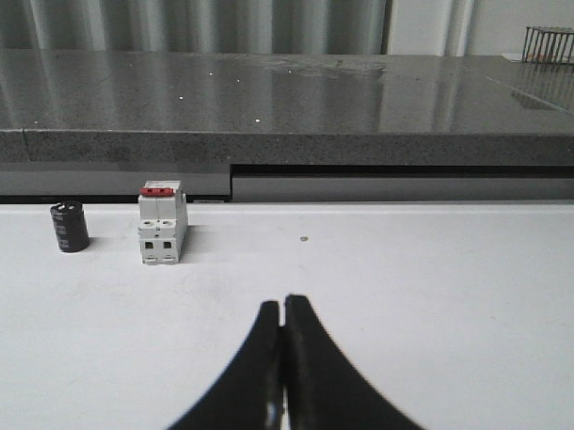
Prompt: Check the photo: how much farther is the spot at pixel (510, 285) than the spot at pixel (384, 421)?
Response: approx. 38.2 cm

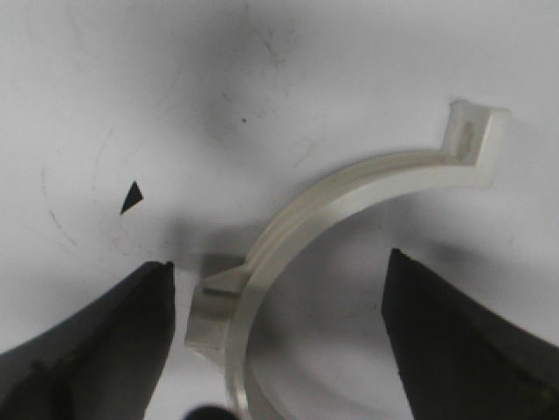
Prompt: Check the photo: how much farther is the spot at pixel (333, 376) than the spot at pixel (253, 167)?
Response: approx. 2.1 cm

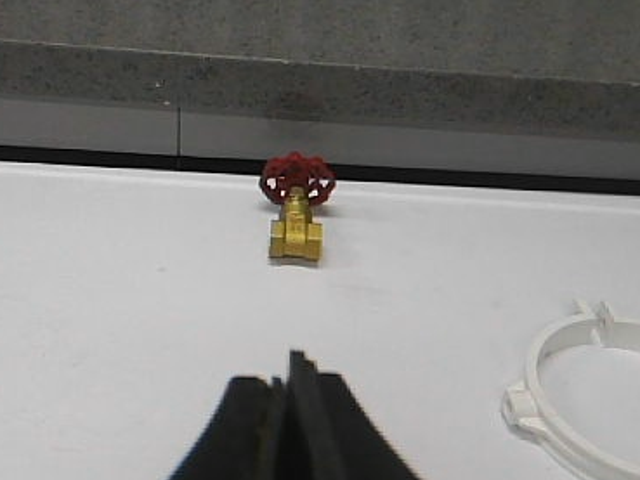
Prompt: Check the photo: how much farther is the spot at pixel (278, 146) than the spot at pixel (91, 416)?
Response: approx. 18.7 cm

